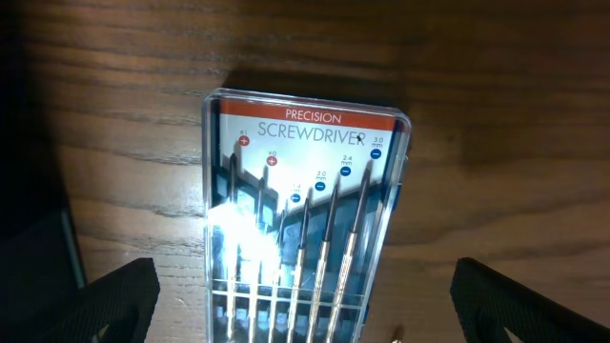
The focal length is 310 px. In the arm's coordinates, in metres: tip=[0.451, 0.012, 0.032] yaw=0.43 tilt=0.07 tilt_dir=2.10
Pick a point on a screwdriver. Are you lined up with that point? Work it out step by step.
Screwdriver: at (353, 234)
Going straight down, the gripper lands at: (303, 221)
Error right in the image ≈ 0.022 m
Error up in the image ≈ -0.006 m
Image right, in the arm's axes = (cos(yaw), sin(yaw)) = (cos(0.43), sin(0.43)) = (0.909, 0.417)
Image up, in the arm's axes = (-sin(yaw), cos(yaw)) = (-0.417, 0.909)
Move = error right * image right + error up * image up = 0.022 * (0.909, 0.417) + (-0.006) * (-0.417, 0.909) = (0.022, 0.004) m
Target = tip + move = (0.451, 0.012) + (0.022, 0.004) = (0.473, 0.016) m
Length of the move = sqrt(0.022^2 + 0.004^2) = 0.022 m
Lined up (within 0.02 m)? 0.022 >= 0.02, so no
